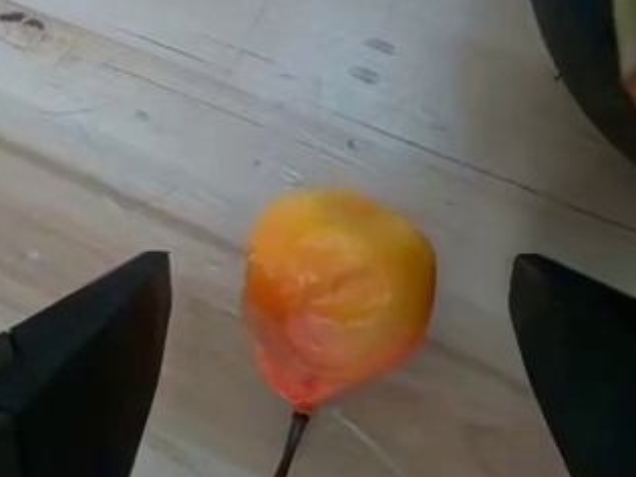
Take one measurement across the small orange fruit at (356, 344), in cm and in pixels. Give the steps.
True span: about 2.5 cm
Edge pixels: (254, 344), (423, 344)
Span in pixels = 423 - 254 = 169 px
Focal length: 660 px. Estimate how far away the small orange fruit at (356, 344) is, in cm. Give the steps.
Depth = focal length * true span / span in pixels = 660 * 2.5 / 169 = 9.8 cm
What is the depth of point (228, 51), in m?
0.128
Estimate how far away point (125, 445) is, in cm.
8.7
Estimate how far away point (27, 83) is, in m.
0.134
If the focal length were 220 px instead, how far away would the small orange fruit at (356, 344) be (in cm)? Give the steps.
Depth = focal length * true span / span in pixels = 220 * 2.5 / 169 = 3.3 cm
